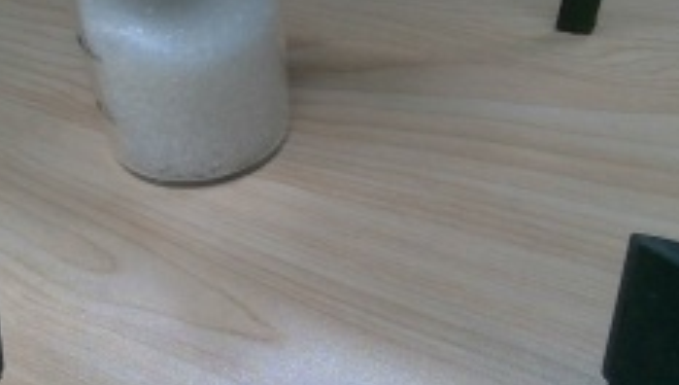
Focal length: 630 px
The spot at (418,71) has a depth from the camera of two hundred eighty-nine millimetres.
The camera sees the spot at (257,161) at a depth of two hundred forty-two millimetres.
The distance between the lens and the spot at (27,266) is two hundred four millimetres.
How much farther the spot at (575,65) is than the spot at (526,205) from the camera: sixty-three millimetres.
A straight line from the spot at (103,214) to the spot at (27,266) would be thirty-three millimetres long.
The spot at (103,214) lies at roughly two hundred twenty-three millimetres from the camera.
